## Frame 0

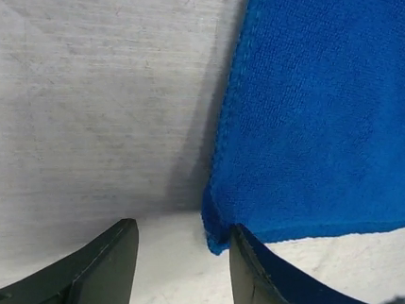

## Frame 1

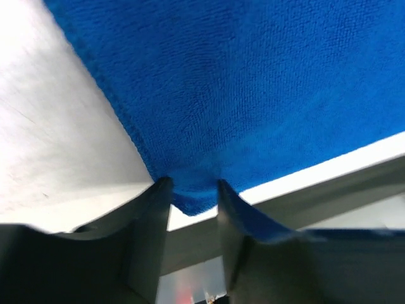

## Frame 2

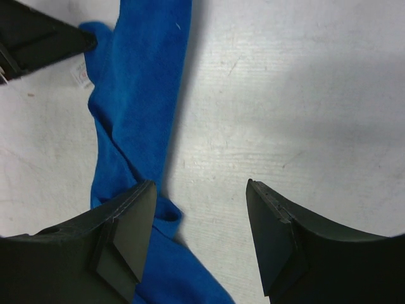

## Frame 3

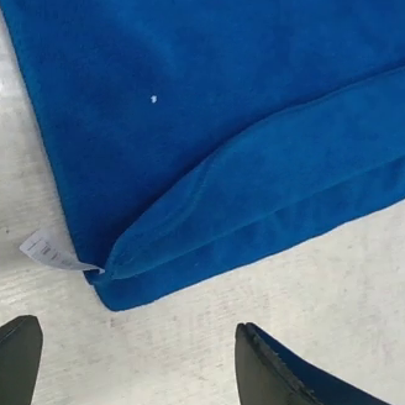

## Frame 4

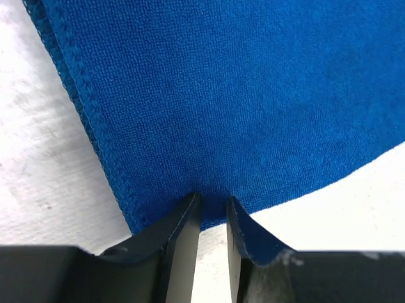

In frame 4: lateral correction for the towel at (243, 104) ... right
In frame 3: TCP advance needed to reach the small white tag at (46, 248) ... 7.4 centimeters
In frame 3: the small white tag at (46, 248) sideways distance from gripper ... left 4.6 centimeters
